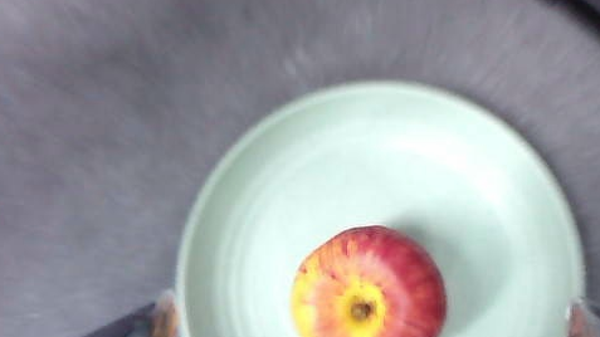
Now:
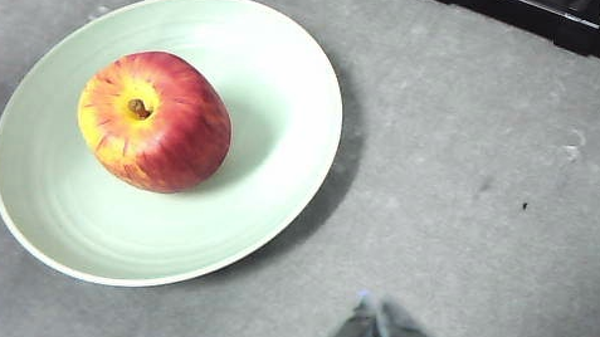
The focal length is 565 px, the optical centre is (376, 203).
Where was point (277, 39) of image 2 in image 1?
[511, 174]
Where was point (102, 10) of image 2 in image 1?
[300, 58]
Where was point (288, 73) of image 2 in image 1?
[514, 219]
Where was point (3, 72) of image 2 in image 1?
[183, 117]
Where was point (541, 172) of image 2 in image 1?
out of view
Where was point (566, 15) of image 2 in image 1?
out of view
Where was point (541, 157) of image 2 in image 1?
out of view
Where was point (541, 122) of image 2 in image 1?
out of view
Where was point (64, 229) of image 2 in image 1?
out of view
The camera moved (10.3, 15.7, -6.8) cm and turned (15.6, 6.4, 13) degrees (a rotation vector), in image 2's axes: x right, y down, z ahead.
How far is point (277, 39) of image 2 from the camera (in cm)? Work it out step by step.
In image 1: (511, 174)
Lens distortion: small
Corrected for the turn = (511, 174) rotated by (-15.6, -6.4, -13) degrees = (455, 305)
Disparity in y = 305 - 39 = 266 px
Pixels from centre = 305 - 203 = 102 px
Depth = (focal length × move down - pixels from centre × move ahead) / disparity = (565 × 15.7 - 102 × (-6.8)) / 266 = (8870.5 - (-693.6)) / 266 = 9564.1 / 266 = 36.0 cm
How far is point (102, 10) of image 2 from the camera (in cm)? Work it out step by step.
In image 1: (300, 58)
Lens distortion: small
Corrected for the turn = (300, 58) rotated by (-15.6, -6.4, -13) degrees = (224, 240)
Disparity in y = 240 - 10 = 230 px
Pixels from centre = 240 - 203 = 37 px
Depth = (focal length × move down - pixels from centre × move ahead) / disparity = (565 × 15.7 - 37 × (-6.8)) / 230 = (8870.5 - (-251.6)) / 230 = 9122.1 / 230 = 39.7 cm
